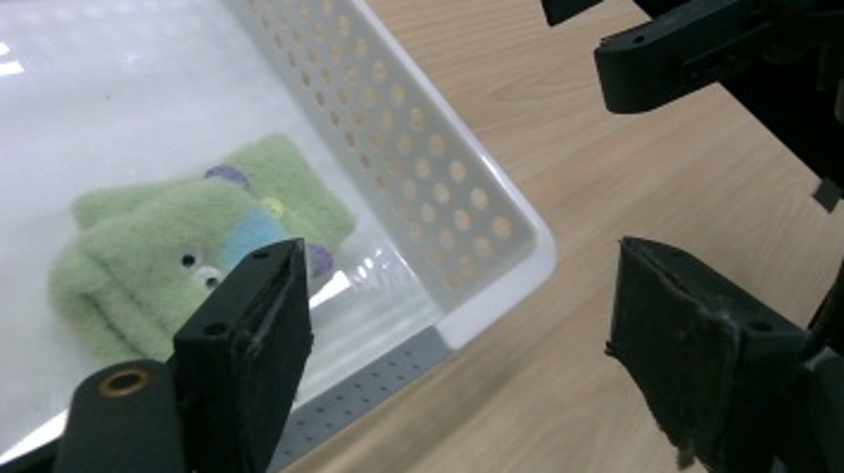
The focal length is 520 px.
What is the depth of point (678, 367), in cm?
7.8
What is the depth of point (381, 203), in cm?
26.4
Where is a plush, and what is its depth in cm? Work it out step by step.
Location: (169, 231)
Edge pixels: (55, 309), (321, 183)
Size in the image = √((321 − 55)² + (309 − 183)²) = 294 px
True size ≈ 10.6 cm
Distance from the camera = focal length × true size ÷ size in the image = 520 × 10.6 ÷ 294 = 18.7 cm
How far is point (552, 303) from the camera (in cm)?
28.6
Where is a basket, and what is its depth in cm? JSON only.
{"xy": [117, 60], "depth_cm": 26.9}
